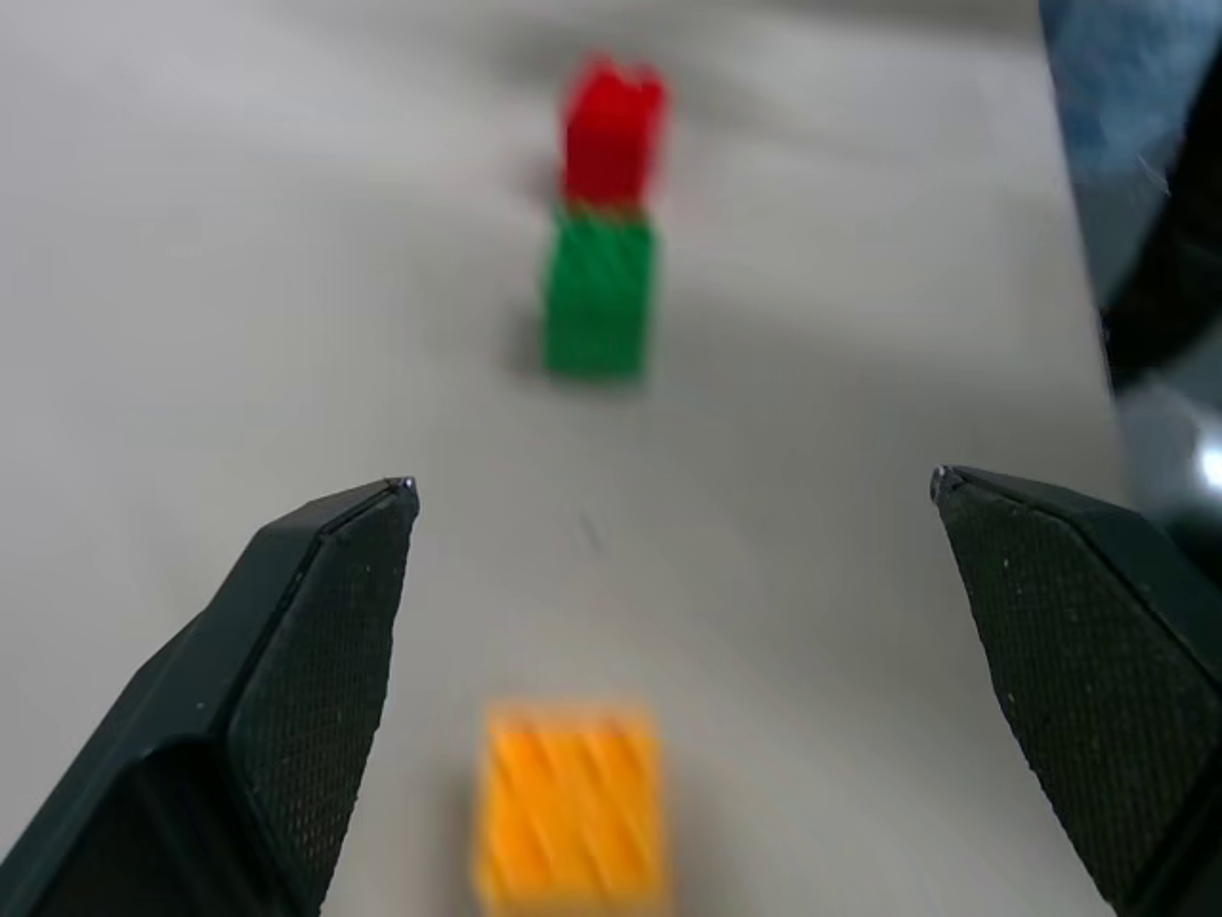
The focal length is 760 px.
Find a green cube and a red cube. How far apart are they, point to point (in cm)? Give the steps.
Green cube: at (600, 277), depth ≈ 20.1 cm
Red cube: at (613, 115), depth ≈ 23.0 cm
Offset in the image plane ≈ 5.8 cm
Depth offset = 23.0 - 20.1 = 2.9 cm
Straight-line distance = sqrt(offset in the image plane^2 + depth offset^2) = sqrt(5.8^2 + 2.9^2) = 6.5 cm
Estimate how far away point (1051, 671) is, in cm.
7.6
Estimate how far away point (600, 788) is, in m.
0.12
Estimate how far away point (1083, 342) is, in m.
0.24
